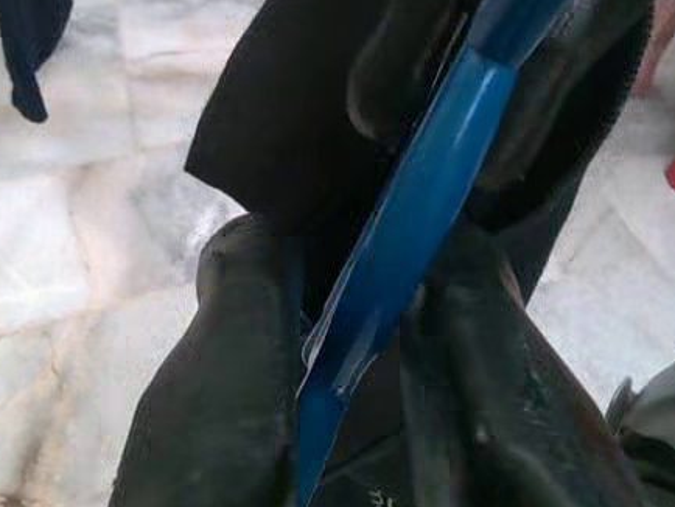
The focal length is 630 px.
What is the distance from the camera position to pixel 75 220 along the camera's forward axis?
0.91m

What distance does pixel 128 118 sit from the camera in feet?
3.26

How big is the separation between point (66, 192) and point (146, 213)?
0.13 metres

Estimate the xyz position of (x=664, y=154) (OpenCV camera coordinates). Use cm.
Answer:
(55.2, -16.7, 106.2)

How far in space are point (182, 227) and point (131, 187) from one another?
11.0 cm

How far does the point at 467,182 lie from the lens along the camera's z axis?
0.223 feet

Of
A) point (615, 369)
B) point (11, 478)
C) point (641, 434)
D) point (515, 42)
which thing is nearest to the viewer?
point (515, 42)

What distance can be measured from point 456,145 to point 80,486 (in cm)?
80.9

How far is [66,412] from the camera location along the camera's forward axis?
78.3 centimetres

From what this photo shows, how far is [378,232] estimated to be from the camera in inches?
2.86

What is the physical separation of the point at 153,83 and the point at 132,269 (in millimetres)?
347

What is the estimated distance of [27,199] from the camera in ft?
3.00

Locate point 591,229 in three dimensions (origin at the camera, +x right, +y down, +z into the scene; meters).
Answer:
(0.395, -0.037, 0.983)

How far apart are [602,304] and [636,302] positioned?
5.3 centimetres

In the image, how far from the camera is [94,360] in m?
0.82

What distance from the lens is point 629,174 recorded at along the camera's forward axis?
103.7cm

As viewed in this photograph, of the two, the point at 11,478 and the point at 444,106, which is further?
the point at 11,478

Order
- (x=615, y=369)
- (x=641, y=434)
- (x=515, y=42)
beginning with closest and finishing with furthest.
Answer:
(x=515, y=42) → (x=641, y=434) → (x=615, y=369)

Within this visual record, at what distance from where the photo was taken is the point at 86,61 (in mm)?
1030

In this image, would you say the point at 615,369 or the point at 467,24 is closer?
the point at 467,24

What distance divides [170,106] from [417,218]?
3.323ft

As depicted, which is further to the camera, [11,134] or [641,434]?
[11,134]

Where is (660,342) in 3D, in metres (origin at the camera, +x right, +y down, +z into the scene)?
(0.461, 0.127, 0.917)
